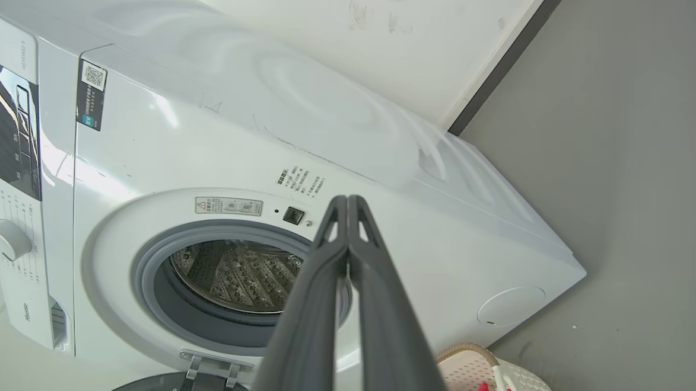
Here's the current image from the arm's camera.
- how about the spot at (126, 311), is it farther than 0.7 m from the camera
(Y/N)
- N.
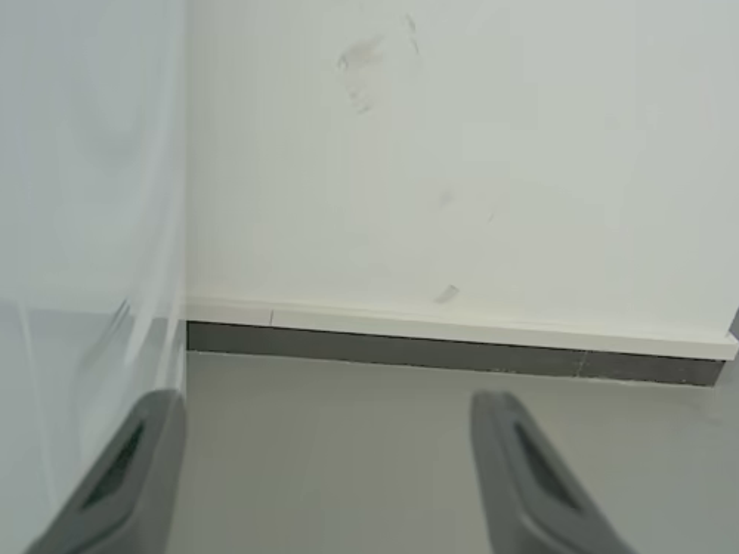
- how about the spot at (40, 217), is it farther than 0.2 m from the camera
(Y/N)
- Y.
